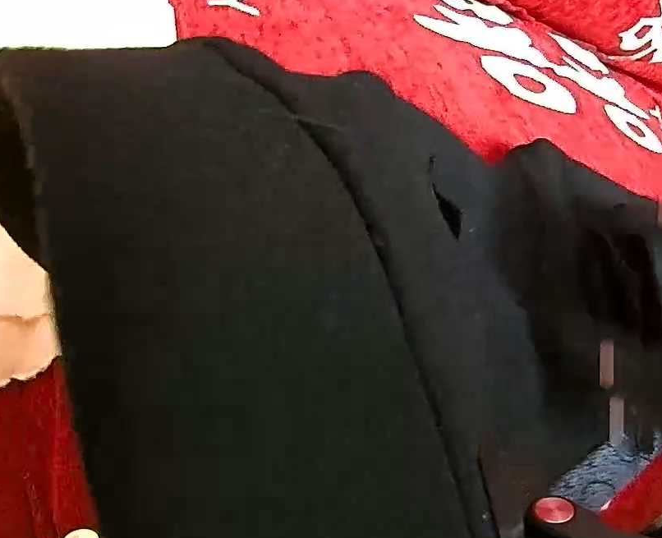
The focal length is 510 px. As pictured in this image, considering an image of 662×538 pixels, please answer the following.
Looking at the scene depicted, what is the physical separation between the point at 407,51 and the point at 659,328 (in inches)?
9.90

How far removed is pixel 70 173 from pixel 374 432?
0.203ft

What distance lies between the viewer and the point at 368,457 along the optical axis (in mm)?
71

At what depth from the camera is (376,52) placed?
32.2 cm

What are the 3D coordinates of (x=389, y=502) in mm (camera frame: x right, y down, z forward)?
(8, 34, 69)

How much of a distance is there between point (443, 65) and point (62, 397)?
327mm

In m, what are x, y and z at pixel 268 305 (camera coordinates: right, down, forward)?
(-0.009, 0.006, 0.077)

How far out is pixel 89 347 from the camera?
0.07 metres

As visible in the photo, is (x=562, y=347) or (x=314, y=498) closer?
(x=314, y=498)

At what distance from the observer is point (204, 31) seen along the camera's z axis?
27.3 centimetres

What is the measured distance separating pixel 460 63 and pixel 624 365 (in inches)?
10.62

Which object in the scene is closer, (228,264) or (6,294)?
(228,264)

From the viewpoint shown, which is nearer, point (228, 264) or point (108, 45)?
point (228, 264)

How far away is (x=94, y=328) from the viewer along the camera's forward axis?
0.07 meters

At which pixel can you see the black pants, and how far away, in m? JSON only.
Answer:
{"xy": [243, 347], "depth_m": 0.073}

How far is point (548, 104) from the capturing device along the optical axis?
1.315 ft

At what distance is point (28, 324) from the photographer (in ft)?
0.56

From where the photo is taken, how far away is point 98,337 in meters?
0.07
